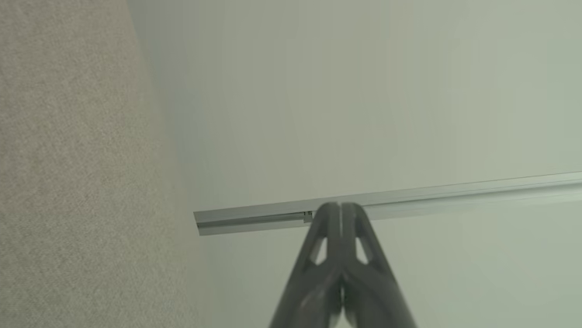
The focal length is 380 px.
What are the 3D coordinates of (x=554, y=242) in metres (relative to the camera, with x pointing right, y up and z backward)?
(0.602, -0.177, -0.771)

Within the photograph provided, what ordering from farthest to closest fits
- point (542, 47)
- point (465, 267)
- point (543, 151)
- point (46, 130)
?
point (465, 267)
point (543, 151)
point (542, 47)
point (46, 130)

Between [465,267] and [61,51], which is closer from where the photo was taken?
[61,51]

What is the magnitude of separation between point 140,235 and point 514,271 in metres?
0.836

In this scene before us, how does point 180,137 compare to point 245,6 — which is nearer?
point 245,6

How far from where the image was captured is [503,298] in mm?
846

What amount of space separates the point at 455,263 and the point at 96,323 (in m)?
0.766

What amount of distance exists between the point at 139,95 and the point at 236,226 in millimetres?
504

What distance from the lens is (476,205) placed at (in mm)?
748

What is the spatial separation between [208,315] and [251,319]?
509 millimetres

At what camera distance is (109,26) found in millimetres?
339

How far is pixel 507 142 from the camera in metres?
0.677

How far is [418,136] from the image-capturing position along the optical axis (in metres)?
0.706

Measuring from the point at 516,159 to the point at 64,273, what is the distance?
73.6 centimetres

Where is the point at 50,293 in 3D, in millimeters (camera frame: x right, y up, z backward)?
(-130, -71, -220)

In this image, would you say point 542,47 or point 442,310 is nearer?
point 542,47

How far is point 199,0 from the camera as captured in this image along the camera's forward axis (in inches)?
25.74

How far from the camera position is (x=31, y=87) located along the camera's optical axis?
0.233 meters

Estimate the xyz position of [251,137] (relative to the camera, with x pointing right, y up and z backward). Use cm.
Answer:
(-7.0, 4.9, -73.8)

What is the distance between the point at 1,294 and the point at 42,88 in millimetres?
116

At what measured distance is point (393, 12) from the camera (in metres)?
0.622

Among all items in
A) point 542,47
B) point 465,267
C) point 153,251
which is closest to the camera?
point 153,251

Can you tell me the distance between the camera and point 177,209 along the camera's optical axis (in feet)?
1.389
